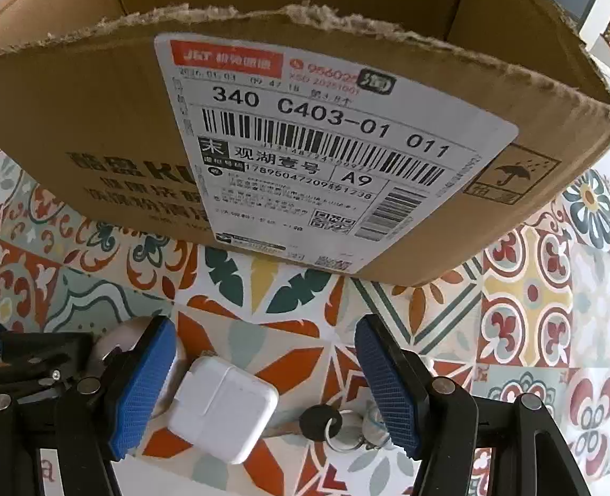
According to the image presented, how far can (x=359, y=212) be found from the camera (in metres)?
0.105

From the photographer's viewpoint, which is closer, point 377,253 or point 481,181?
point 481,181

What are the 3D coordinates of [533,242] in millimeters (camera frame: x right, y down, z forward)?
(173, -2, 202)

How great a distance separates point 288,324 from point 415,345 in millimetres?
75

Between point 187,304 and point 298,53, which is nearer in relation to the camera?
point 298,53

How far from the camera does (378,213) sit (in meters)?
0.103

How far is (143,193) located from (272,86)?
0.092 m

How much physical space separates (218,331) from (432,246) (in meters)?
0.121

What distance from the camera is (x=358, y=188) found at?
9.1 cm

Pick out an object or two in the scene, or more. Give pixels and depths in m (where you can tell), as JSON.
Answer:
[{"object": "open cardboard box", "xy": [89, 135], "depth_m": 0.085}, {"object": "white charger block", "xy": [222, 409], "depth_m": 0.135}, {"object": "patterned tablecloth", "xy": [542, 309]}, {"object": "white shipping label", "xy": [328, 156], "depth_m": 0.079}, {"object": "ring", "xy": [334, 424]}]

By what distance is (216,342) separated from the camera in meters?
0.173

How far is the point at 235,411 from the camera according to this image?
0.135 meters

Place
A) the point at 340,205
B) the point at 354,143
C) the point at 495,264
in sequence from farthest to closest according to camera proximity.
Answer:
1. the point at 495,264
2. the point at 340,205
3. the point at 354,143

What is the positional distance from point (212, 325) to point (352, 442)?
10.3cm

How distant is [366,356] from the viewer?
11.0 cm

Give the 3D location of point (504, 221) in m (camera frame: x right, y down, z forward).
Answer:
(0.064, -0.008, 0.091)

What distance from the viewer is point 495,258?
0.644 feet

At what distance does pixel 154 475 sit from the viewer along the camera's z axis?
0.468ft
